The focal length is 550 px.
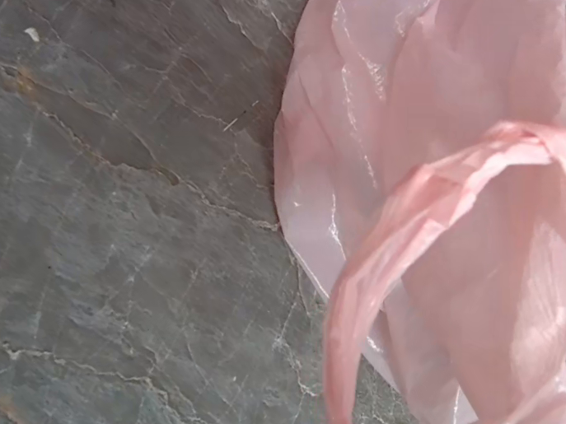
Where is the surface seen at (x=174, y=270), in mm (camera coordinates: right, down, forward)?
(-45, 24, 251)

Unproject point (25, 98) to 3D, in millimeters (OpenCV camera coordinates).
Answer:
(-99, -42, 233)

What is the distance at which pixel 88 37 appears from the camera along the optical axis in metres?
0.25

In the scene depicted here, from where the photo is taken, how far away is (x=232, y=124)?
10.81 inches

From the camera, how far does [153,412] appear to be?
23.9 cm

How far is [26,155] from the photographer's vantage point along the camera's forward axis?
9.07 inches

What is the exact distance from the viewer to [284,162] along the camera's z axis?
277mm

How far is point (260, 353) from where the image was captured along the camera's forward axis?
265 mm

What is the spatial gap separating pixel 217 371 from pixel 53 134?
4.54 inches

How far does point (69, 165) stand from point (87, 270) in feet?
0.13

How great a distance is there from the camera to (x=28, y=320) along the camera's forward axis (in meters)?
0.22

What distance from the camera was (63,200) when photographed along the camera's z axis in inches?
9.23

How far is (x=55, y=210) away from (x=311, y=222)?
0.11 metres

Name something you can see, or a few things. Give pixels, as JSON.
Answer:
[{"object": "plastic bag", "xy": [421, 76]}]
